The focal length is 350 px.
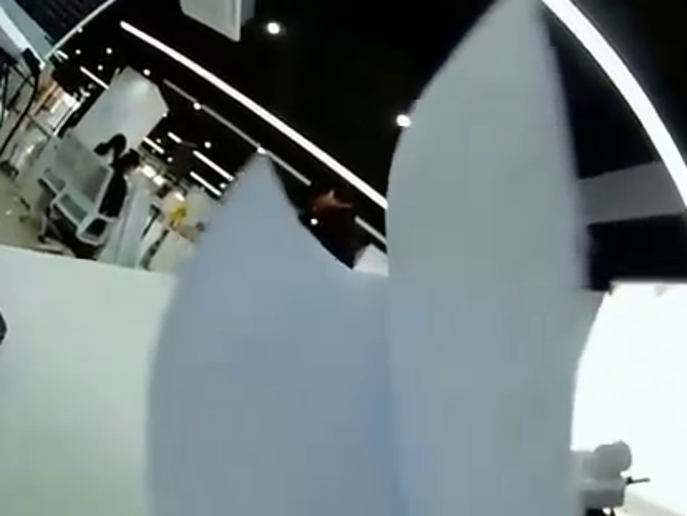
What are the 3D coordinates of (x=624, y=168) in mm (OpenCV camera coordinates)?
(1907, -740, 1830)

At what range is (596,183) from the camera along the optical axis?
84.19 inches

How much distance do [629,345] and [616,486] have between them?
304.1cm

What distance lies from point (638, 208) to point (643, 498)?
2.211 m

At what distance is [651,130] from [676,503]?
2.367 meters

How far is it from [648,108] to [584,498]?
71.23 inches

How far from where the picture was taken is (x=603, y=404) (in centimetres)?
212.6

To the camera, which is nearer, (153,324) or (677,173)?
(153,324)

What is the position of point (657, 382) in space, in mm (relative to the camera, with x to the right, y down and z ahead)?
(2401, 893, 1755)

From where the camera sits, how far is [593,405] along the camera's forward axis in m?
2.205

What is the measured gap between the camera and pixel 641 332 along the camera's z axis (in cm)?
217.5

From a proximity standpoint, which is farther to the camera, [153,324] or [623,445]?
[153,324]

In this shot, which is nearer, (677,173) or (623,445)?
(623,445)

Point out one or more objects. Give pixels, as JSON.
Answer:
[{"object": "white table", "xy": [9, 477]}]

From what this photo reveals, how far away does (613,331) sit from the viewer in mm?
2478

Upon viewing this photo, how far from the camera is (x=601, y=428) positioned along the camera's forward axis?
6.513ft

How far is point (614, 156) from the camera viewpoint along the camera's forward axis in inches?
72.26

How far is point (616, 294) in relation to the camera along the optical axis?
269.0 cm
